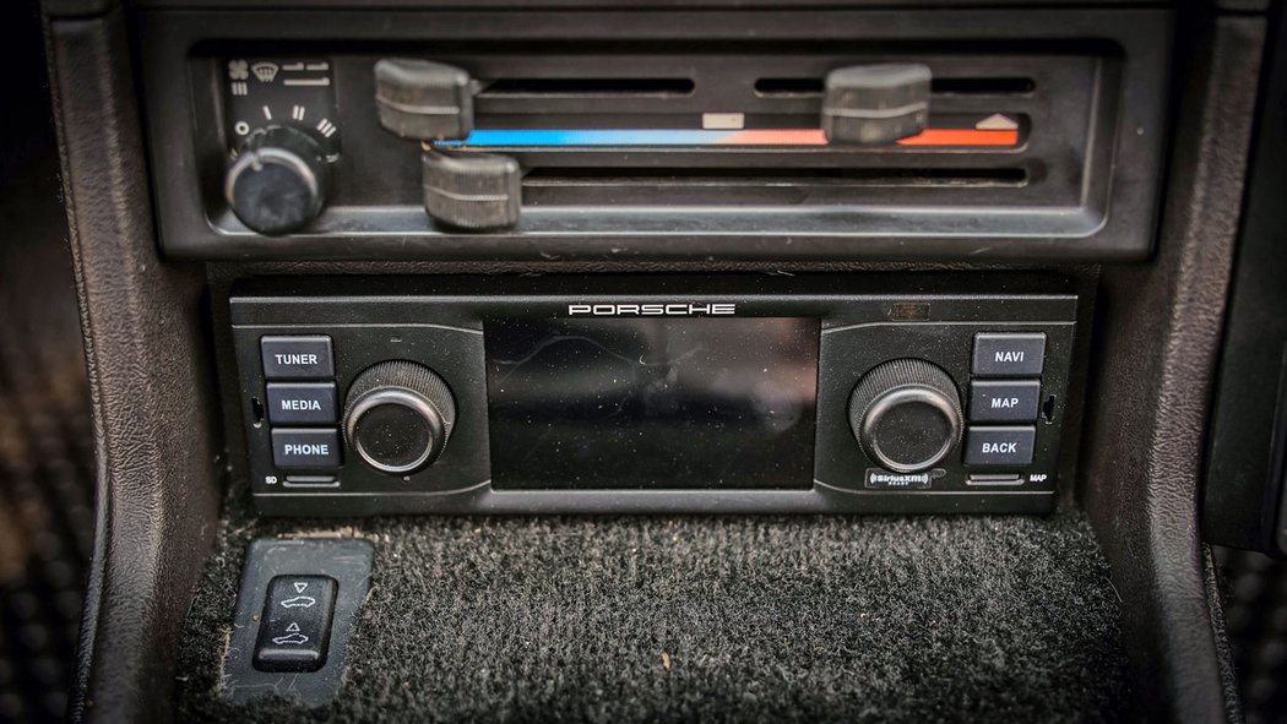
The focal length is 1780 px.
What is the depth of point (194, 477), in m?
0.40
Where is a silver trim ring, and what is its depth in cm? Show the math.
Position in the image: (406, 403)
Endpoints: (349, 414), (444, 436)
Size in the image = √((444 − 349)² + (436 − 414)²) = 98 px
Real size ≈ 2.2 cm
Distance = focal length × real size ÷ size in the image = 1780 × 2.2 ÷ 98 = 40.0 cm
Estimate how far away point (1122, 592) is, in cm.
39.7
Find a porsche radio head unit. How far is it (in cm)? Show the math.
Position in the image: (650, 399)
Endpoints: (245, 399), (1062, 399)
Size in the image = 1062 − 245 = 817 px
Real size ≈ 18.4 cm
Distance = focal length × real size ÷ size in the image = 1780 × 18.4 ÷ 817 = 40.1 cm
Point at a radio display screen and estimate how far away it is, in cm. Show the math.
Position in the image: (651, 403)
Endpoints: (489, 403), (814, 399)
Size in the image = √((814 − 489)² + (403 − 399)²) = 325 px
Real size ≈ 7.4 cm
Distance = focal length × real size ÷ size in the image = 1780 × 7.4 ÷ 325 = 40.5 cm
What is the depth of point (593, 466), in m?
0.41
